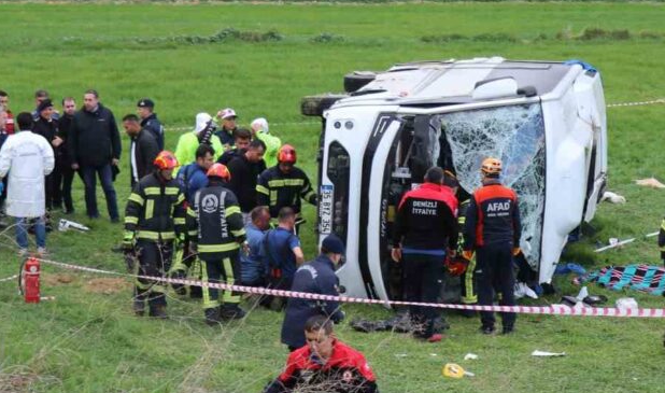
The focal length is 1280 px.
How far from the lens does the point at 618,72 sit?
1225 inches

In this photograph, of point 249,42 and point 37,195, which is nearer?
point 37,195

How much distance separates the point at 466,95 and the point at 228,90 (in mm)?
14337

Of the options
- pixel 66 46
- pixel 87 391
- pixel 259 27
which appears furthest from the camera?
pixel 259 27

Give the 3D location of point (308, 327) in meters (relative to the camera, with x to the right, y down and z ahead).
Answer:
(-0.14, 0.75, 7.31)

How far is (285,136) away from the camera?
2315 centimetres

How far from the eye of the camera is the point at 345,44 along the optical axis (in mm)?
35916

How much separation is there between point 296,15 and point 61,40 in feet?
44.3

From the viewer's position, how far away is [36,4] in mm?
50283

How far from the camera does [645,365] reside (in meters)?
11.2

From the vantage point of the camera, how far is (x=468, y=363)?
37.5 feet

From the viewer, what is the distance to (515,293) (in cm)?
1365

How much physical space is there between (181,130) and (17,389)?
51.2 ft

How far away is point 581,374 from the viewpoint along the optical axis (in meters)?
10.9

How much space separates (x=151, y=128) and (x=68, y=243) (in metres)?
1.80

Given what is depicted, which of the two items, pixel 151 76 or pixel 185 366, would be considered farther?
pixel 151 76

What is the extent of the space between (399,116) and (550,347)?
2853 mm

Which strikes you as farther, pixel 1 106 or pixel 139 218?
pixel 1 106

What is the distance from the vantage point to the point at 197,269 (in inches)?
529

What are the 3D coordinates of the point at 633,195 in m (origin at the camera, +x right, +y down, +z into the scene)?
(4.48, -0.02, 18.98)

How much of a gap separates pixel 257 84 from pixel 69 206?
1134 centimetres

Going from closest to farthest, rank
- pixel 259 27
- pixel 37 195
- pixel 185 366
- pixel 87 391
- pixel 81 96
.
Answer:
1. pixel 87 391
2. pixel 185 366
3. pixel 37 195
4. pixel 81 96
5. pixel 259 27

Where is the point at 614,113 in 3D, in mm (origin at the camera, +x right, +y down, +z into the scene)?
(5734, -1683, 25869)
